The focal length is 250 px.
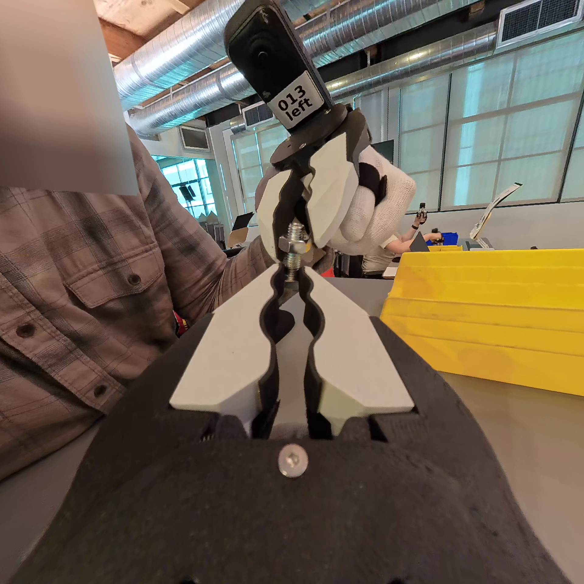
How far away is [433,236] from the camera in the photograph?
7.045 feet

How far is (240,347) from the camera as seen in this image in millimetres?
81

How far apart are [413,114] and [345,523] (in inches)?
215.35

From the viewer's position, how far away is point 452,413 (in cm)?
6.2

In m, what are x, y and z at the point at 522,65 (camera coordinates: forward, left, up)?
(3.378, -3.176, 3.122)

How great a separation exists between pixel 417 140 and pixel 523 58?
145.5 centimetres

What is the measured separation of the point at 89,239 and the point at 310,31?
353.8cm

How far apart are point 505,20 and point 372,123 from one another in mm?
1846

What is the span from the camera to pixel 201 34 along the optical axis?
236.5 centimetres

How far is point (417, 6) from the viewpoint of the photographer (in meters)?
2.169

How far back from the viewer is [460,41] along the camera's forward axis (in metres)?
3.036

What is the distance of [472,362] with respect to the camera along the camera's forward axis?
28.2 centimetres

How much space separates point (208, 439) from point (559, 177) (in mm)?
5594

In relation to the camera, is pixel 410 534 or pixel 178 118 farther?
pixel 178 118

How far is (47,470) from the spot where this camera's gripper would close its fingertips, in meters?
0.322

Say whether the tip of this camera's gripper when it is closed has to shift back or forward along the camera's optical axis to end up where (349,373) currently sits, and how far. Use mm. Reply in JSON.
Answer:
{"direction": "back", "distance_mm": 80}

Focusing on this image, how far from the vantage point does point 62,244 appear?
25.4 cm

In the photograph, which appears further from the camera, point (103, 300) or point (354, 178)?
point (103, 300)

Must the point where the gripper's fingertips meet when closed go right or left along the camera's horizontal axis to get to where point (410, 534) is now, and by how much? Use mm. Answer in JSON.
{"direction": "right", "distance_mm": 19}

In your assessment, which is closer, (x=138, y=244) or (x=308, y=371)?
(x=308, y=371)

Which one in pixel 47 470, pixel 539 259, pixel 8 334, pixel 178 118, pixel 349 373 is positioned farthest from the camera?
pixel 178 118

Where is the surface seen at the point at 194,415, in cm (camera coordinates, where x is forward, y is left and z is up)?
(6.2, 2.4, -3.1)

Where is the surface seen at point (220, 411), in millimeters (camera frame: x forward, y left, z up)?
(63, 18, -30)

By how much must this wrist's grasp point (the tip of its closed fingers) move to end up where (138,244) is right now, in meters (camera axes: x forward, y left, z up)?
(0.146, 0.188, 0.043)

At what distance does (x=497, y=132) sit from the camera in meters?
3.750

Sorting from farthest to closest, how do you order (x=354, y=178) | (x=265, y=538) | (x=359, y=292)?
(x=359, y=292) > (x=354, y=178) > (x=265, y=538)

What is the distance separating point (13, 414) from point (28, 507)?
3.15 inches
